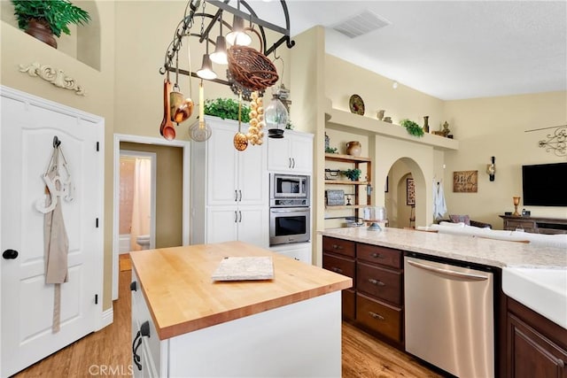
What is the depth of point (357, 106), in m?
5.004
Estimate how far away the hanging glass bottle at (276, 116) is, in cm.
189.7
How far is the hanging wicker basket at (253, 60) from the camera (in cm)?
130.9
